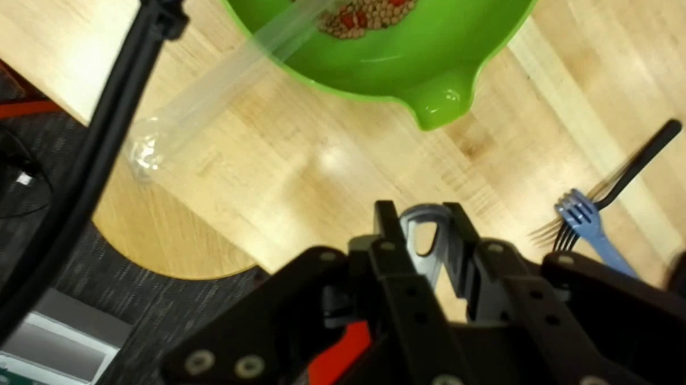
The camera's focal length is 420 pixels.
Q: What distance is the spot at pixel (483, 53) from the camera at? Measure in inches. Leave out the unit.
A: 9.2
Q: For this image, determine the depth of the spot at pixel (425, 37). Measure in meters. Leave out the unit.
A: 0.285
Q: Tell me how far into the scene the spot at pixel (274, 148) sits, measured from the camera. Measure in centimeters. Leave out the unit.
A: 32.1
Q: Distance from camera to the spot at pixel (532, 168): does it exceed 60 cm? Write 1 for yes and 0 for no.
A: 0
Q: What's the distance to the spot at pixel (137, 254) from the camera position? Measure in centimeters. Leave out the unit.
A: 66.5
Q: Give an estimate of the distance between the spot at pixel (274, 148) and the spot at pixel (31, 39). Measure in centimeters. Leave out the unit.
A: 17.3
